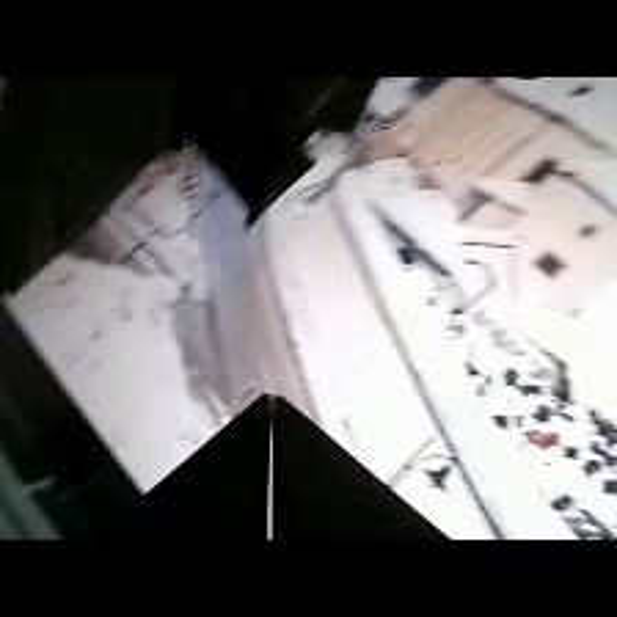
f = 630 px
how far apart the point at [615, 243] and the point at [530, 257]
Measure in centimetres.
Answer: 5.0
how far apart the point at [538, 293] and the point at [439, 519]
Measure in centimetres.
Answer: 15.9
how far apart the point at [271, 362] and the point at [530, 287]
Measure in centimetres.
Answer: 18.0
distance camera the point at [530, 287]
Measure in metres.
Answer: 0.413
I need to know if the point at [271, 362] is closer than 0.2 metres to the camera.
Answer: no
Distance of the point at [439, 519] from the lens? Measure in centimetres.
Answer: 39.1
